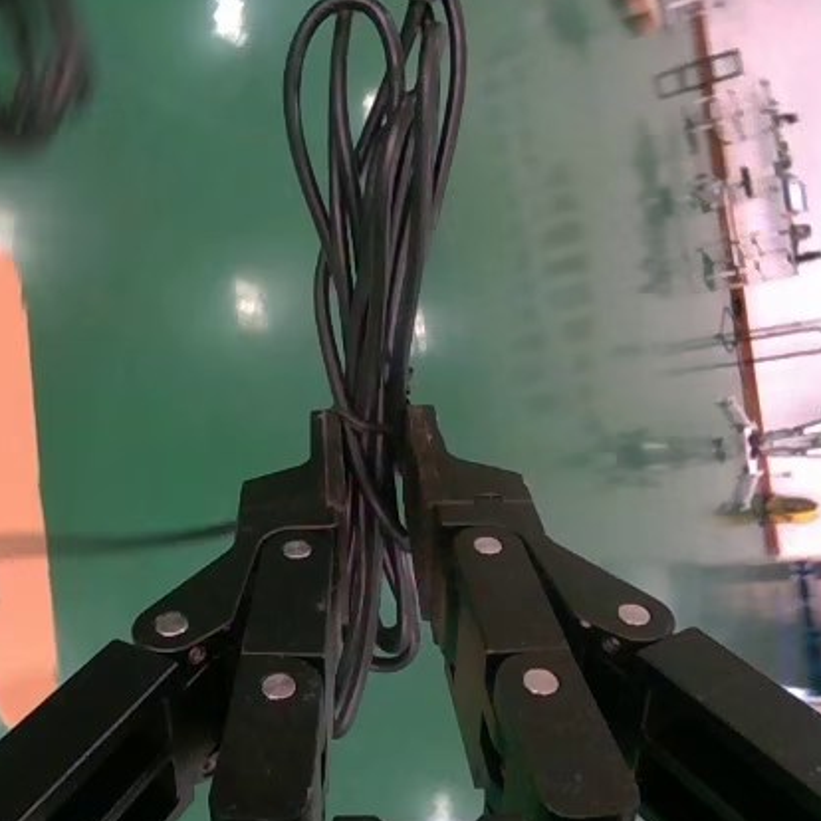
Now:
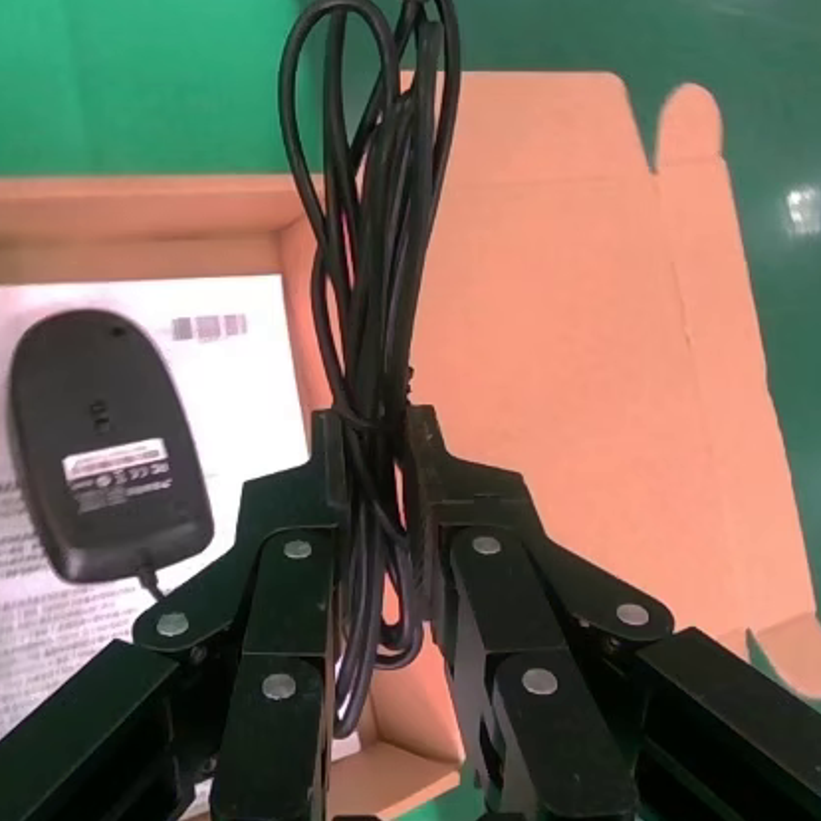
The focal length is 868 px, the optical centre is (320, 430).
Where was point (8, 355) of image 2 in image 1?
out of view
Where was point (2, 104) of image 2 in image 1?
out of view
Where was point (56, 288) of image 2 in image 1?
out of view
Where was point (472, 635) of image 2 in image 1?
on the gripper
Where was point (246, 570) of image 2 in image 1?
on the gripper
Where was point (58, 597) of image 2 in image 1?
out of view
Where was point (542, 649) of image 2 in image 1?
on the gripper
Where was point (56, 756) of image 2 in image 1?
on the gripper
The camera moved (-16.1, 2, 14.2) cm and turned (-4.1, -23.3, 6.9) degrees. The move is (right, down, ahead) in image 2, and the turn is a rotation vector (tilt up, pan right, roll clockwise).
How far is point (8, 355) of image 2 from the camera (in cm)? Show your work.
Same point in image 1: out of view, so can't triangulate
Estimated depth ~ 30.9 cm
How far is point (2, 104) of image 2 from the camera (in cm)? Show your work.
Same point in image 1: out of view, so can't triangulate
Estimated depth ~ 33.2 cm
